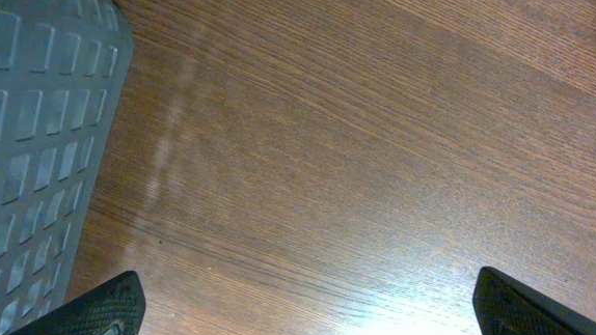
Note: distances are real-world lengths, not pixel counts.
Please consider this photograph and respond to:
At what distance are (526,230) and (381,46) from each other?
21.7 cm

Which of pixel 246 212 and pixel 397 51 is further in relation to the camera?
pixel 246 212

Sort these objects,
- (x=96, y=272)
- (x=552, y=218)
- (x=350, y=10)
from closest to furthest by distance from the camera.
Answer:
(x=350, y=10) < (x=552, y=218) < (x=96, y=272)

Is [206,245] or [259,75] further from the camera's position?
[206,245]

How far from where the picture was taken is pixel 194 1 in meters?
0.279

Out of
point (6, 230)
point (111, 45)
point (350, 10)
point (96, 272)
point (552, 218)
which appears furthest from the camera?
point (96, 272)

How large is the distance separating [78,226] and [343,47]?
0.901ft

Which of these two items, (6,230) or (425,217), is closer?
(6,230)

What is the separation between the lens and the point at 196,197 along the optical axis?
310 mm

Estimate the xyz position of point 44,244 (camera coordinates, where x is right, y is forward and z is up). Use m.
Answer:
(-0.178, 0.242, -0.054)

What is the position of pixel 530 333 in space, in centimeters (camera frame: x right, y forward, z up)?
(5.1, 7.1, -3.6)

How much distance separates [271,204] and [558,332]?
0.257 meters

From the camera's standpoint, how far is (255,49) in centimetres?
28.4

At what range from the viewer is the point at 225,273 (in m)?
0.322

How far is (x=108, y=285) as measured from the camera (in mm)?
83

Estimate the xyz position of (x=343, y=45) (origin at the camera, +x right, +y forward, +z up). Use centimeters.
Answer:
(3.8, 28.1, 10.2)

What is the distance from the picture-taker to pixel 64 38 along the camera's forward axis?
187mm

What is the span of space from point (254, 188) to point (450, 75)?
196mm

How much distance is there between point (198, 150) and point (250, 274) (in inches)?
4.94

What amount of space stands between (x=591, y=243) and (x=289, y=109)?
1.017 ft

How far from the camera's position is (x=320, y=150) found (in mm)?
298

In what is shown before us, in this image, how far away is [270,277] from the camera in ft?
1.055

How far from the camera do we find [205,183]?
307mm
